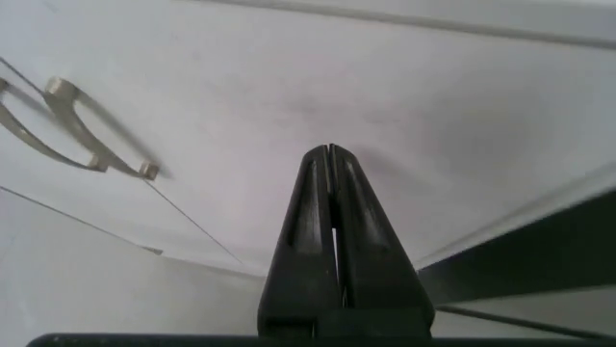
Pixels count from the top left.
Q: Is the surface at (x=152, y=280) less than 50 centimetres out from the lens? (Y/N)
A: N
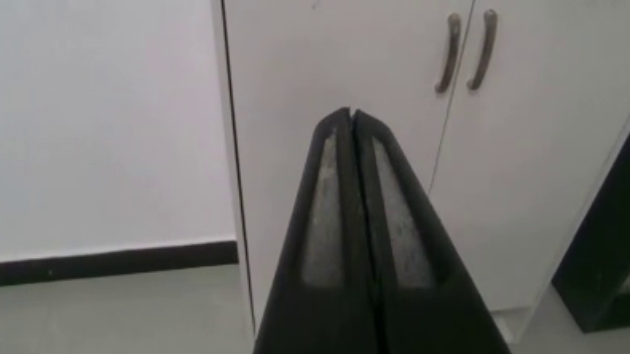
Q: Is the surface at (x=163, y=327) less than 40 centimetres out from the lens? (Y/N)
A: N
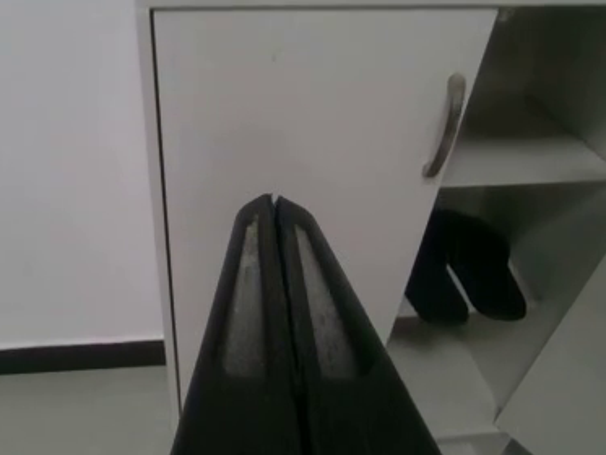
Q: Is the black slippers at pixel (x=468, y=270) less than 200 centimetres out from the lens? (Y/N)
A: Y
